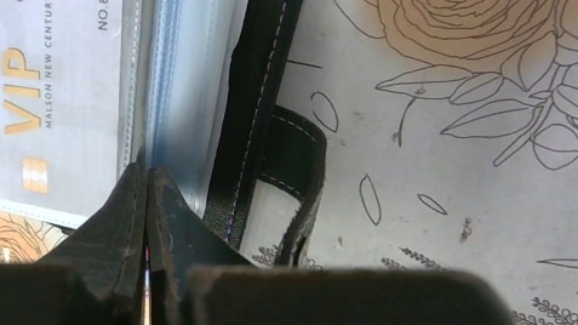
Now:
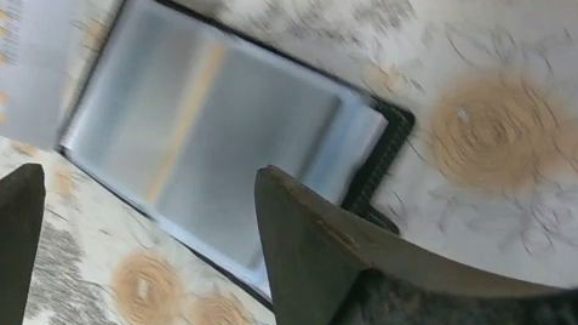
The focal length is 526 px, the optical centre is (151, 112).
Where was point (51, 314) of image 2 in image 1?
out of view
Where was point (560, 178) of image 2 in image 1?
out of view
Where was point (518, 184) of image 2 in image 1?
[526, 56]
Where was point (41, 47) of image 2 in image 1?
moved
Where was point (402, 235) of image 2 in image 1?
[340, 159]
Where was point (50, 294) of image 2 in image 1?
out of view
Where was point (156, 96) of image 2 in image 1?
out of view
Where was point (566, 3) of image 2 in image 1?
out of view
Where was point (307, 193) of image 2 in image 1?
on the gripper
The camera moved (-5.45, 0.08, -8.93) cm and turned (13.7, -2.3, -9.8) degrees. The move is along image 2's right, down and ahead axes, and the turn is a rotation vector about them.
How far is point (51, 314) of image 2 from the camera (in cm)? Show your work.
In image 1: out of view, so can't triangulate
Depth ≈ 30.2 cm
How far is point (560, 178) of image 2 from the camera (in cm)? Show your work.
In image 1: out of view, so can't triangulate
Depth ≈ 18.7 cm
